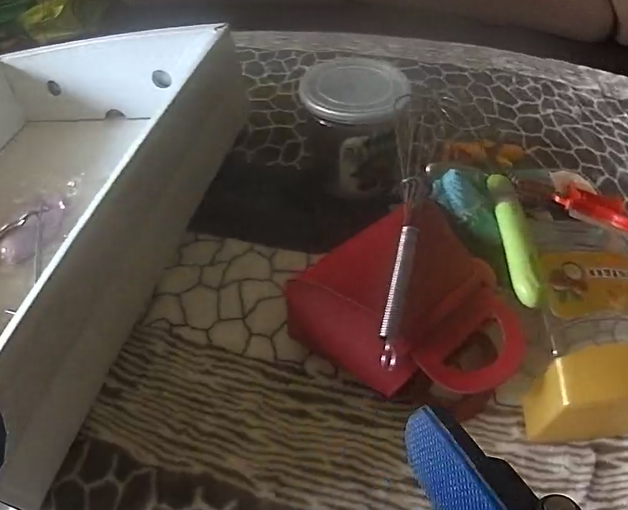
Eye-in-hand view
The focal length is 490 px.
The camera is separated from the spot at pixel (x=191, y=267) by 357 mm.
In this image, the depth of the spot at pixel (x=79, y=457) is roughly 256 mm.
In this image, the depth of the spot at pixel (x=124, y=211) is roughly 275 mm.
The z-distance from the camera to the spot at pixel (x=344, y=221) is 384 mm.
